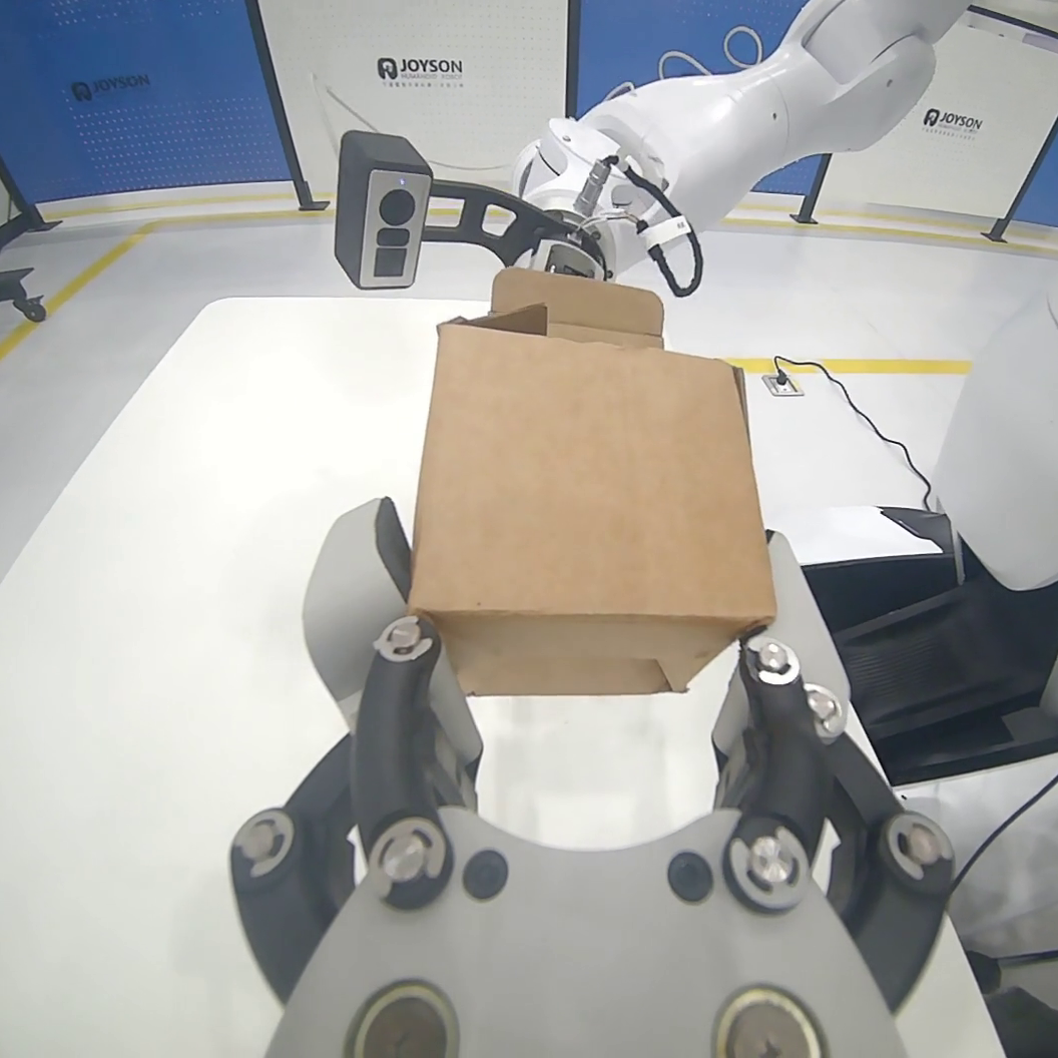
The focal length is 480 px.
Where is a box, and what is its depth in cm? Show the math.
Pixel: (587, 549)
Edge pixels: (420, 481), (755, 484)
Span in pixels = √((755 - 420)² + (484 - 481)²) = 335 px
Actual span ≈ 7.2 cm
Distance from the camera = focal length · actual span / span in pixels = 480 · 7.2 / 335 = 10.3 cm
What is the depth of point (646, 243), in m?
0.271
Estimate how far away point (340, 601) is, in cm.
8.9
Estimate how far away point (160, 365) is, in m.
0.494
